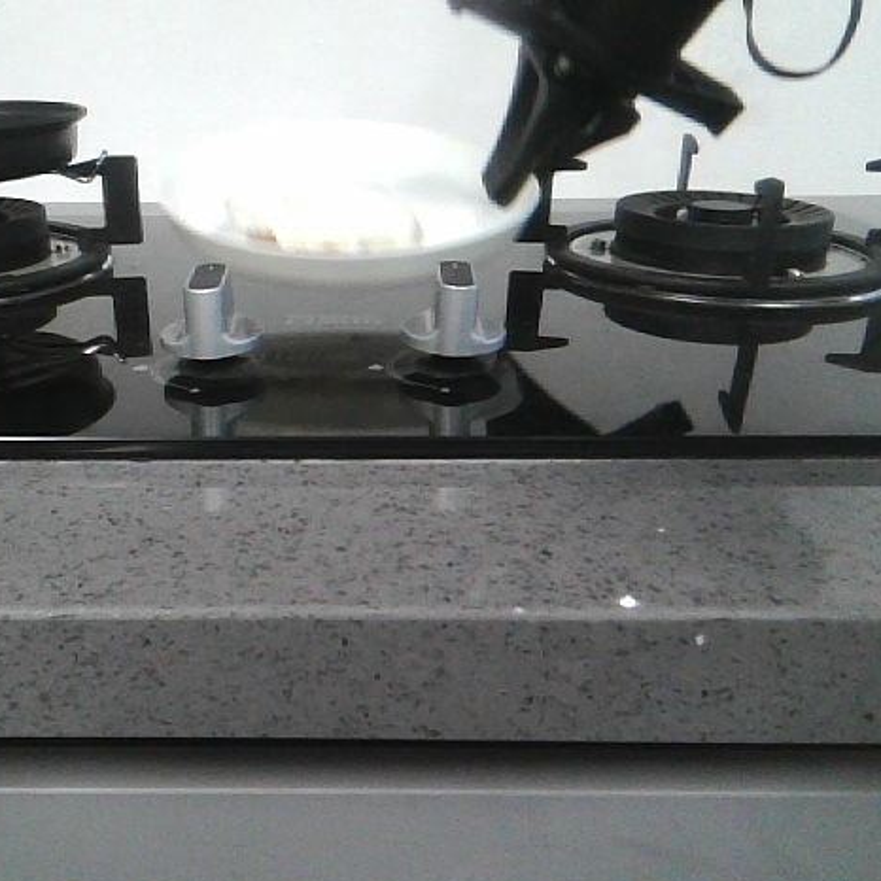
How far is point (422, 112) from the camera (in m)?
0.758
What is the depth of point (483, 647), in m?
0.234
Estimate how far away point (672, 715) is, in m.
0.241
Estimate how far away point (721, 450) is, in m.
0.309
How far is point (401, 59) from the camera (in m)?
0.742
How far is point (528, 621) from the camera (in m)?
0.231
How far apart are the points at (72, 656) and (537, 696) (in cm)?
12.0
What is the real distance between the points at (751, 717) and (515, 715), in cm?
6.1
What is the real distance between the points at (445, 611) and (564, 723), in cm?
4.7
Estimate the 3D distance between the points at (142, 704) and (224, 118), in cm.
62.4
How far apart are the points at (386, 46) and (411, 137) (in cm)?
26.2
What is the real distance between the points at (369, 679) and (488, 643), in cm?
3.2
